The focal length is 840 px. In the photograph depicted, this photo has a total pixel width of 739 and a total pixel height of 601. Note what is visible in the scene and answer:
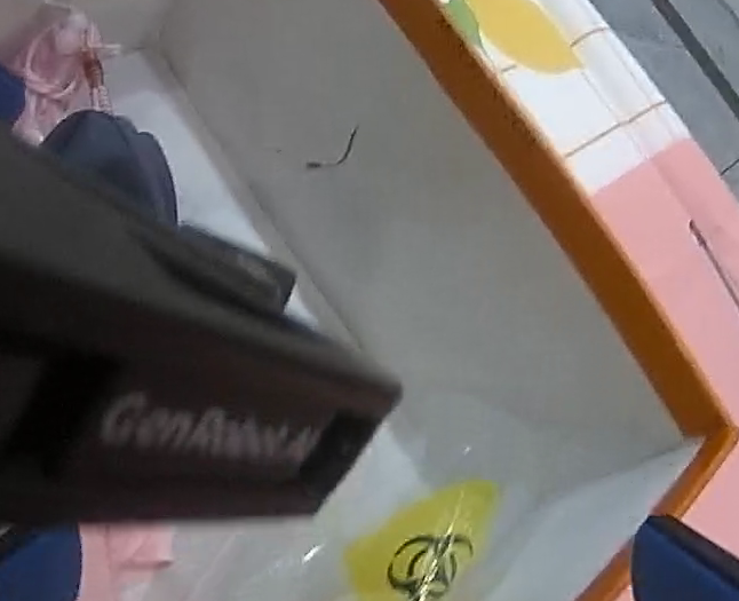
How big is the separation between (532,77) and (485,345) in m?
0.199

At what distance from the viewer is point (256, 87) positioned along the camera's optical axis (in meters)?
0.250

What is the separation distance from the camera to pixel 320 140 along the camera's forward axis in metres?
0.241

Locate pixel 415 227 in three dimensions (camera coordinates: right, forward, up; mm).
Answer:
(12, 231, 20)

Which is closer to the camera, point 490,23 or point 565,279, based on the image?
point 565,279

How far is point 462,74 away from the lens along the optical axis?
7.99 inches

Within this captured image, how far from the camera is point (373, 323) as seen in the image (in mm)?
257

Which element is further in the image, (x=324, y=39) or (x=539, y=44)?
(x=539, y=44)

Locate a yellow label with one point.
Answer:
(426,566)

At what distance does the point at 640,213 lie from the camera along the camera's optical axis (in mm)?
384

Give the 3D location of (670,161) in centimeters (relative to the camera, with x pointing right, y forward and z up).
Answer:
(15.1, 40.9, 7.0)

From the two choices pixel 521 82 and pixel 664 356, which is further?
pixel 521 82

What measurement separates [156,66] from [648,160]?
24.2 centimetres

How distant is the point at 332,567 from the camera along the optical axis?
24.0 centimetres

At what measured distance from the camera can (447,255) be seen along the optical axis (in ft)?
0.747

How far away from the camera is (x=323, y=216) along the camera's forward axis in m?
0.254

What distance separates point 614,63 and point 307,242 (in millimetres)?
239
